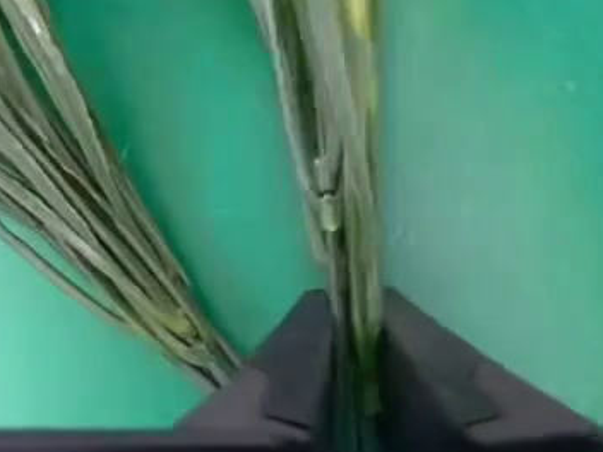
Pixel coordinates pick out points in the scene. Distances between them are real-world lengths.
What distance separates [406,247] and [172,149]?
0.053m

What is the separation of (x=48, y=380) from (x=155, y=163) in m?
0.049

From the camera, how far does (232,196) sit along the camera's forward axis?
11.2cm

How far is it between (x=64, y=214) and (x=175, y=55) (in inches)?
1.66

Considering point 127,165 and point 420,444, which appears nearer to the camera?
point 420,444

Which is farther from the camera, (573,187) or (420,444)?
(573,187)

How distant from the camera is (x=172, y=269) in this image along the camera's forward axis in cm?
11.0

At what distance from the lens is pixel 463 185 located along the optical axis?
0.342 feet

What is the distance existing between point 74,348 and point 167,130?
4.9cm

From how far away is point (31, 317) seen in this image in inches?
4.47

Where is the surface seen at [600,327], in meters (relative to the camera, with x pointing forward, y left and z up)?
(0.094, -0.051, -0.017)

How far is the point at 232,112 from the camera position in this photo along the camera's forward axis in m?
0.117

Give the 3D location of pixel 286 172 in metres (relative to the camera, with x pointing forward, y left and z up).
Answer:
(0.111, 0.003, 0.011)

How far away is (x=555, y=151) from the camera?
103 mm

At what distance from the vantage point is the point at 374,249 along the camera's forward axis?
10.1 cm

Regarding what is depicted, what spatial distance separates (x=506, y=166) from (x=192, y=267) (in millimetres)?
64

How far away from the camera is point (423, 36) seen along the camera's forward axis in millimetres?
112

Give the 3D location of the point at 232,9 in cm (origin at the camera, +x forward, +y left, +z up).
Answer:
(12.2, 1.5, 4.8)

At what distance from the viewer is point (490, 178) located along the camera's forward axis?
10.4cm

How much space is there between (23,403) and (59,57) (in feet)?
0.239
